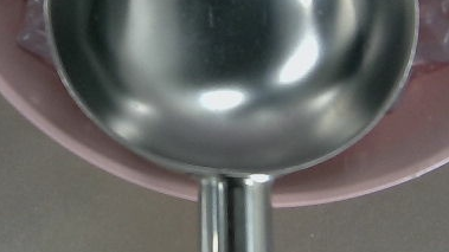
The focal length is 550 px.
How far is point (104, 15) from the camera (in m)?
0.152
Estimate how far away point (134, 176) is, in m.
0.162
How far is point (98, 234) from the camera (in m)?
0.270
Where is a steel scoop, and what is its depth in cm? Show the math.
Location: (232, 21)
Endpoints: (63, 80), (404, 80)
Apparent size = 404 - 63 = 341 px
Actual size ≈ 9.1 cm
Depth = focal length * actual size / apparent size = 550 * 9.1 / 341 = 14.7 cm
